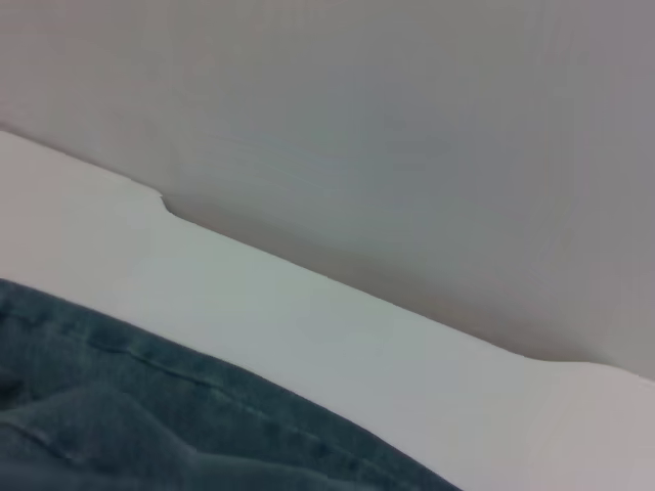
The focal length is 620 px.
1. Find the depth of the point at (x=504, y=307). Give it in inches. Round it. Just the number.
16
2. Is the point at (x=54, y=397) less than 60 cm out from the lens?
yes
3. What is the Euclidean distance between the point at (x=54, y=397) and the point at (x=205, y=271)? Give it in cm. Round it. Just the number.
14
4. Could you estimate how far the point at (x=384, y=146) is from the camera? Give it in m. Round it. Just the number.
0.39
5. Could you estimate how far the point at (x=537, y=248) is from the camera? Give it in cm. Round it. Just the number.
37
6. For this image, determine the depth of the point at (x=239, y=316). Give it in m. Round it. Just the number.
0.41
